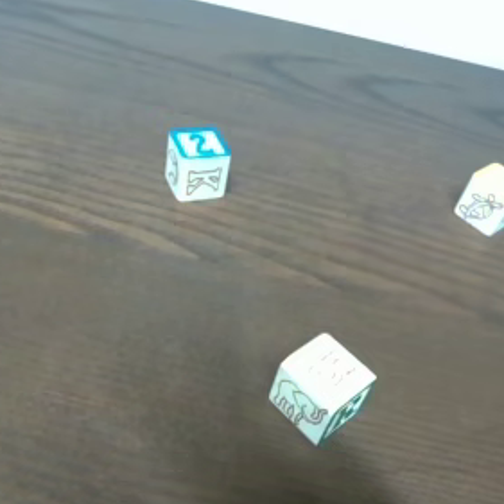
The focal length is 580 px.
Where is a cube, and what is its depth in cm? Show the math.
Position in the image: (321, 388)
Edges: (290, 418), (352, 356)
Size in pixels = √((352 - 290)² + (418 - 356)²) = 88 px
True size ≈ 3.7 cm
Distance = focal length · true size / size in pixels = 580 · 3.7 / 88 = 24.4 cm
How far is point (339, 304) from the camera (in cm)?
31.0
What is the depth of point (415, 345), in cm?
29.9
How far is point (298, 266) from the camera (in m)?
0.324
